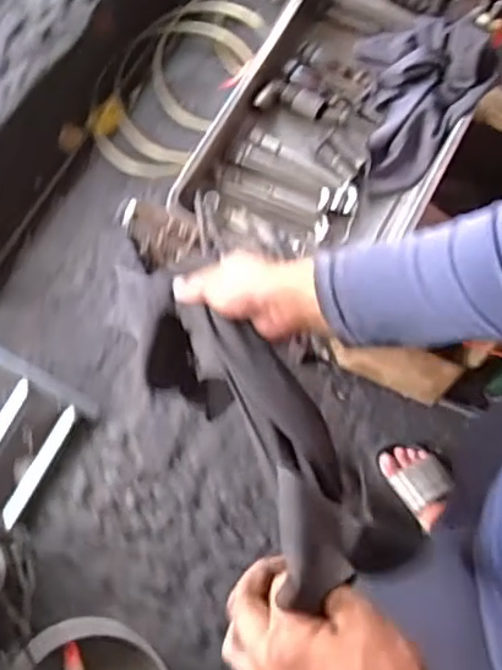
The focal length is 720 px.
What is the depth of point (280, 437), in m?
0.517
